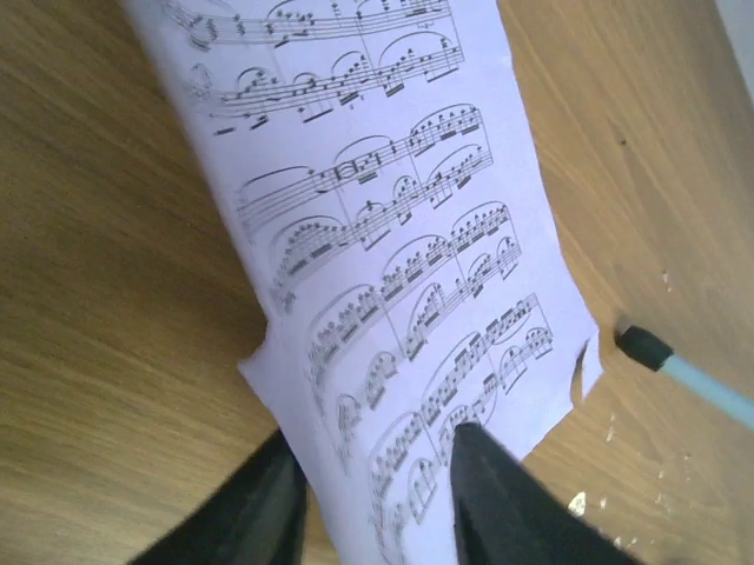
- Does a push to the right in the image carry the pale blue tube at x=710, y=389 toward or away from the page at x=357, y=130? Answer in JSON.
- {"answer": "away from"}
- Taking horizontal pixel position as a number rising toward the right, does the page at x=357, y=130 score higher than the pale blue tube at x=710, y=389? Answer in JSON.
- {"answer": "no"}
